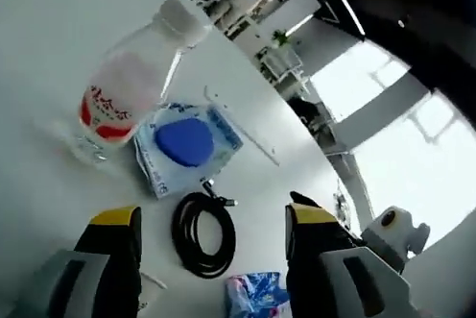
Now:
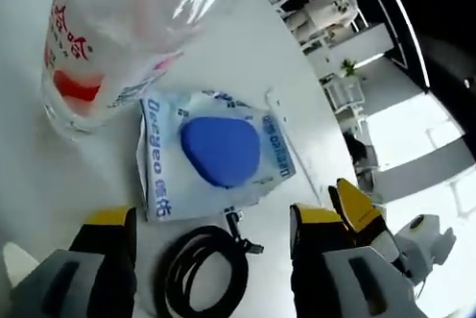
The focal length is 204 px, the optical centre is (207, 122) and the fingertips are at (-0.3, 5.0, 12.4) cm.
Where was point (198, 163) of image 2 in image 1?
[172, 155]
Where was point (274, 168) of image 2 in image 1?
[226, 144]
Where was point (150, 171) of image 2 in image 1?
[148, 167]
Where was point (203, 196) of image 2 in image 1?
[182, 174]
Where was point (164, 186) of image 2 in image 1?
[158, 174]
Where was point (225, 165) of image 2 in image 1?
[190, 151]
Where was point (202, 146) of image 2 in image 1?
[171, 143]
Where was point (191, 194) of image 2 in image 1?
[174, 175]
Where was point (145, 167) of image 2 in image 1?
[144, 165]
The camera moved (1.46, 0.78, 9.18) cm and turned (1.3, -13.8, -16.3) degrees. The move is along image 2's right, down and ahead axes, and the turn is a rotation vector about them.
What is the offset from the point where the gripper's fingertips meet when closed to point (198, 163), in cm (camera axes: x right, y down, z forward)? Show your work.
Match in image 1: (172, 155)
Lens distortion: small
With the camera's turn undone = (172, 155) rotated by (-1.3, 13.8, 16.3) degrees = (212, 155)
Parallax in x = 212 − 198 = 14 px
Pixels from centre = 212 − 207 = 5 px
Depth = (focal length × move right − pixels from centre × move ahead) ÷ parallax = (204 × 1.46 − 5 × 9.18) ÷ 14 = (297.84 − 45.9) ÷ 14 = 251.94 ÷ 14 = 18.0 cm
Right of the camera = (x − centre x) × depth ÷ focal length = (198 − 207) × 18.0 ÷ 204 = -0.8 cm
Down from the camera = (y − centre y) × depth ÷ focal length = (163 − 122) × 18.0 ÷ 204 = 3.6 cm
From the fingertips = (right, down, depth) − fingertips = (-0.8, 3.6, 18.0) − (-0.3, 5.0, 12.4) = (-0.5, -1.4, 5.6) cm
Between the fingers? no
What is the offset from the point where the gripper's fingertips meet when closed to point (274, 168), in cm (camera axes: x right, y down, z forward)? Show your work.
Match in image 1: (226, 144)
Lens distortion: small
With the camera's turn undone = (226, 144) rotated by (-1.3, 13.8, 16.3) degrees = (269, 162)
Parallax in y = 162 − 168 = -6 px, too small to triangulate
Depth by eye ≈ 24.9 cm
Right of the camera ≈ 8.7 cm
Down from the camera ≈ 6.0 cm
From the fingertips = (right, down, depth) − fingertips = (8.7, 6.0, 24.9) − (-0.3, 5.0, 12.4) = (9.0, 1.0, 12.5) cm
Between the fingers? no
